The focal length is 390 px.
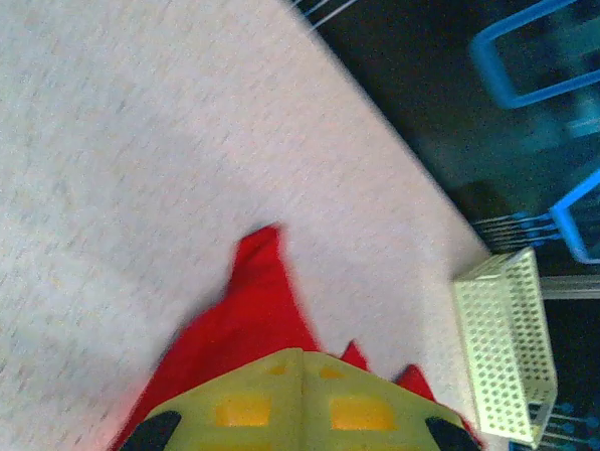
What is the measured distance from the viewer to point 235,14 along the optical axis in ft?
1.270

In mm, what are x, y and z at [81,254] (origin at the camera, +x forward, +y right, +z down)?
(256, -144, 19)

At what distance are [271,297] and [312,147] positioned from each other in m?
0.183

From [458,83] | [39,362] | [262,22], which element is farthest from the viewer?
[458,83]

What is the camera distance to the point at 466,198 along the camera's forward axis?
0.721 metres

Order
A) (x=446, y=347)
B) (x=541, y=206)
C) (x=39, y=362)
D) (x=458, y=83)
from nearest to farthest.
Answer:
(x=39, y=362)
(x=458, y=83)
(x=446, y=347)
(x=541, y=206)

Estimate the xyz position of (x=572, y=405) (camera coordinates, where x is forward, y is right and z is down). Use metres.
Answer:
(0.769, 0.540, 0.356)

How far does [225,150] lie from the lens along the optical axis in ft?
1.166

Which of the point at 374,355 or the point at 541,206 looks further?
the point at 541,206

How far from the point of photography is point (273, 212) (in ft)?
1.272

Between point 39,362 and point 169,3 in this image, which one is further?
point 169,3

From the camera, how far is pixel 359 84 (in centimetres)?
55.7

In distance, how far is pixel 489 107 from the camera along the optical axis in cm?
53.6

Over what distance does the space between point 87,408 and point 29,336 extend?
5.9cm

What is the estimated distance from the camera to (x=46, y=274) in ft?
0.786

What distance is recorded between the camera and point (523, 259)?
75.9 centimetres

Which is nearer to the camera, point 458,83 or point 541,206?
point 458,83

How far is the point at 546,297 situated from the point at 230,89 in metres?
0.861

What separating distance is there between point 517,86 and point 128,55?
45.7cm

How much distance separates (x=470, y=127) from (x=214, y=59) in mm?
394

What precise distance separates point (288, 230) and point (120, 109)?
18.9 cm

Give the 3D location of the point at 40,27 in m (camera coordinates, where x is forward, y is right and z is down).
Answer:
(0.256, -0.172, -0.131)

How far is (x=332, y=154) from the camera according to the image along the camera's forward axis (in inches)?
18.51
